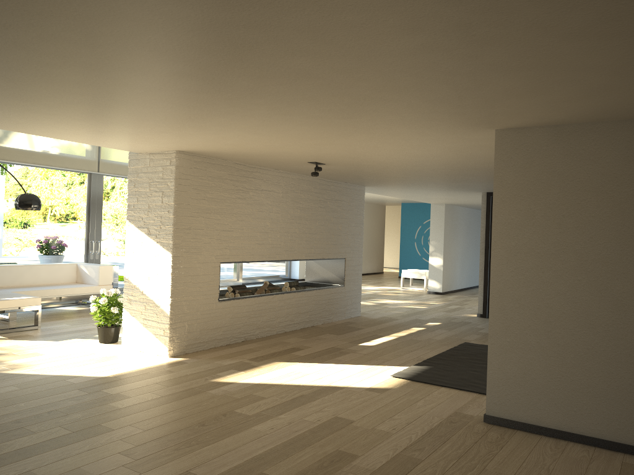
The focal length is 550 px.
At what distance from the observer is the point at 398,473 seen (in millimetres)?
2817

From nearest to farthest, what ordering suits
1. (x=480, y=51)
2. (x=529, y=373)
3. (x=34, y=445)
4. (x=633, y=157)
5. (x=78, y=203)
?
(x=480, y=51), (x=34, y=445), (x=633, y=157), (x=529, y=373), (x=78, y=203)

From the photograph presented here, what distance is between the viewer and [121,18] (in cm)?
194

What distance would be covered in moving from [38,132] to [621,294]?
436cm

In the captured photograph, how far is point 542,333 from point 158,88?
2.71 meters

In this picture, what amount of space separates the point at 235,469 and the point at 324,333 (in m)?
3.97

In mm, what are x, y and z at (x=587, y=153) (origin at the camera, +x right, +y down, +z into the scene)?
(1646, -468, 3344)

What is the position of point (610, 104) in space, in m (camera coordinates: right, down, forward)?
(1.55, -0.67, 2.89)

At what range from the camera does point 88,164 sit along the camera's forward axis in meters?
8.86

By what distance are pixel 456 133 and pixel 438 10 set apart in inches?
84.5

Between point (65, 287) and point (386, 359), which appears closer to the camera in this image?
point (386, 359)

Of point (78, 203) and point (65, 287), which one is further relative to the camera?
point (78, 203)

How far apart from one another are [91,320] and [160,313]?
2352 millimetres

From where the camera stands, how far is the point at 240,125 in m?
3.83

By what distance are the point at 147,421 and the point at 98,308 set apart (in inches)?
99.6

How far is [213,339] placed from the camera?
5639 mm

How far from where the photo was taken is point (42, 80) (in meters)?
2.81

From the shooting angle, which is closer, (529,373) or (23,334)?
(529,373)

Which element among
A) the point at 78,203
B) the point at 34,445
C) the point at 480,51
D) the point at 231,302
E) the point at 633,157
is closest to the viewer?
the point at 480,51

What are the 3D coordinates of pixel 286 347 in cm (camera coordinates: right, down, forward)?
(-32, 124, 582)

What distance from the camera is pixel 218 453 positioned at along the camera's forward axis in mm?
2994

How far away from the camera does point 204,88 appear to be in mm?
2857

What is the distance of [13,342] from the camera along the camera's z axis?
18.2 feet
